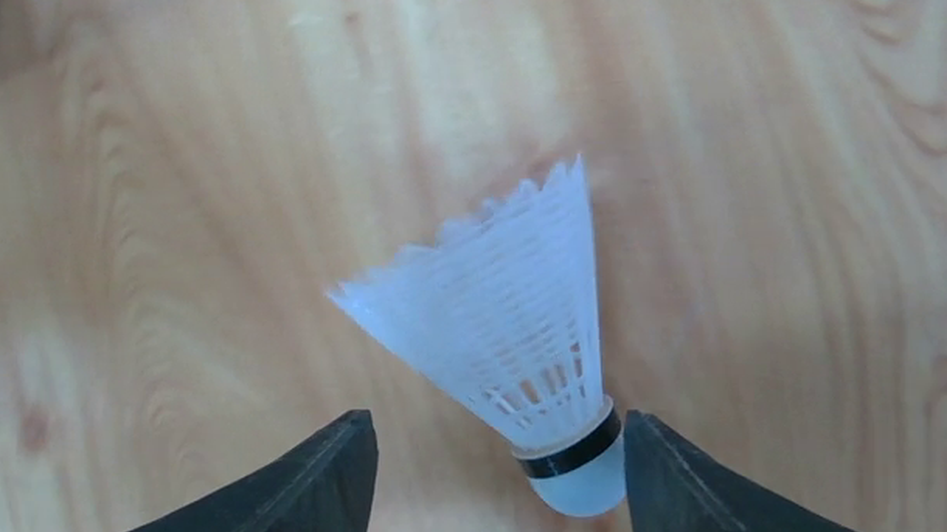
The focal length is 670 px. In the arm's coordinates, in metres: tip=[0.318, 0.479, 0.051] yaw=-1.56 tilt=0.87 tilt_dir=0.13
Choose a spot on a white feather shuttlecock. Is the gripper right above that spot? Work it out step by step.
White feather shuttlecock: pixel (516, 321)
Where the gripper would land: (489, 417)
Offset right in the picture ~ 0.006 m
Offset up in the picture ~ 0.025 m
Picture right, in the arm's axes = (cos(yaw), sin(yaw)) = (cos(-1.56), sin(-1.56)) = (0.011, -1.000)
Picture up, in the arm's axes = (-sin(yaw), cos(yaw)) = (1.000, 0.011)
Move = offset right * picture right + offset up * picture up = 0.006 * (0.011, -1.000) + 0.025 * (1.000, 0.011) = (0.025, -0.006) m
Goal = tip + move = (0.318, 0.479) + (0.025, -0.006) = (0.343, 0.473) m
Distance to move = sqrt(0.025**2 + (-0.006)**2) = 0.026 m
Lined up (within 0.02 m)? 0.026 >= 0.02, so no
